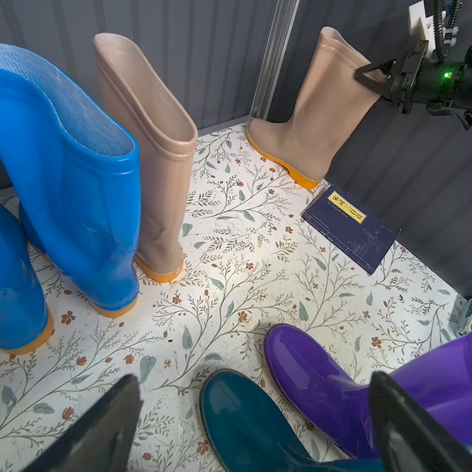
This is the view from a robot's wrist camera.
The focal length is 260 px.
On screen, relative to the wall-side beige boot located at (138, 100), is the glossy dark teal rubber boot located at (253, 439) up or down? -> Down.
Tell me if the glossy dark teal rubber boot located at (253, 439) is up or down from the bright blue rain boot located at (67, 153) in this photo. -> Down.
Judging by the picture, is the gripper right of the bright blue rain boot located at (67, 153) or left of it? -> Right.
